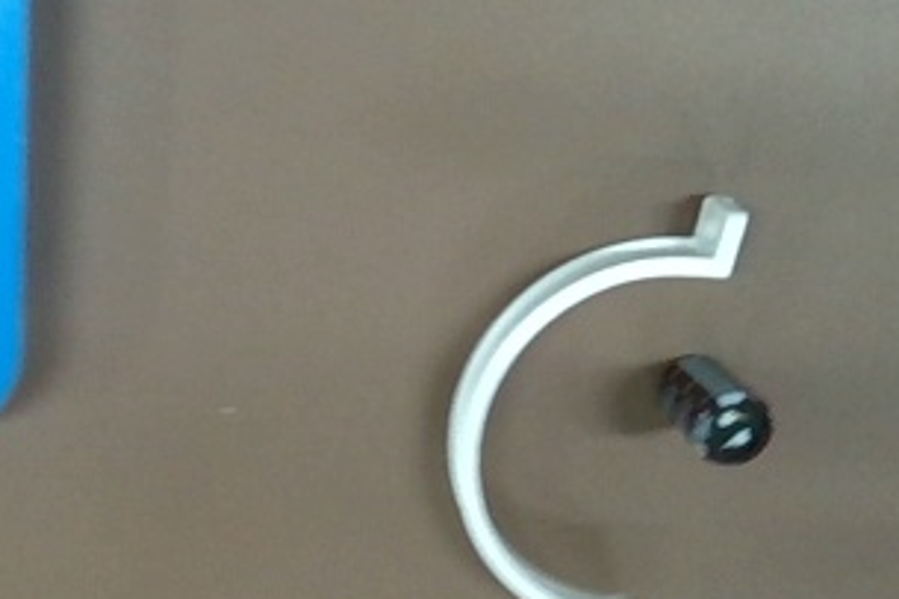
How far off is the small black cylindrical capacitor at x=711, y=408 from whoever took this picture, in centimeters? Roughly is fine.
~42 cm.
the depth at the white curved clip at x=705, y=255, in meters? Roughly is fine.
~0.42 m.
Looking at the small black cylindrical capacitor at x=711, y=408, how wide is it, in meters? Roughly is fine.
~0.03 m.
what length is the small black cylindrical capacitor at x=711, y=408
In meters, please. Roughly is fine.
~0.05 m.
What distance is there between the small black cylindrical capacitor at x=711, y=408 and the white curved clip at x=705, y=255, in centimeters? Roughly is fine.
~6 cm.
